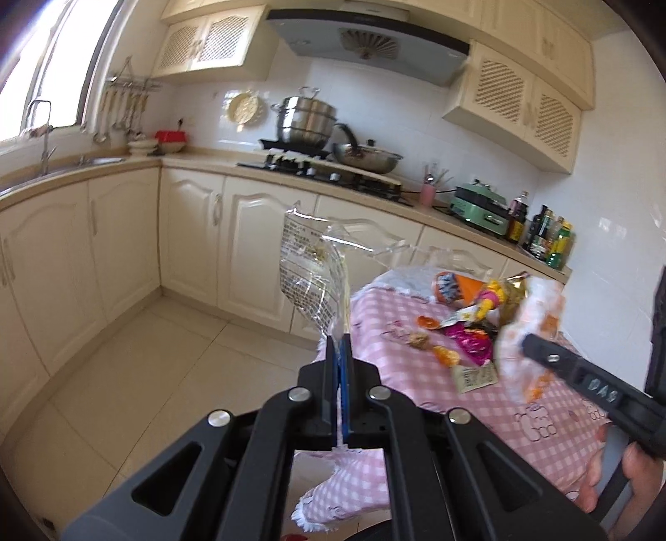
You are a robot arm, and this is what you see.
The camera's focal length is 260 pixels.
From the spot at (518, 134), how far is the spot at (219, 285), in centimeters? No need to be exact.
167
From the spot at (414, 125), how far is the spot at (185, 262), in centimeters? No need to be exact.
144
From the spot at (440, 77), how far is the spot at (115, 291), in centimeters? No need to be exact.
195
Tell me how far into the scene the spot at (185, 262) sits, measured from the camera. Use centimeters. No need to be exact.
114
Range to the spot at (440, 77), in centimeters? No need to be exact.
97
Under 90 centimeters from the camera, the spot at (219, 285)? True or false?
false
Checking: how far is the spot at (414, 125) from my camera right now, in centimeters? No need to be exact.
122
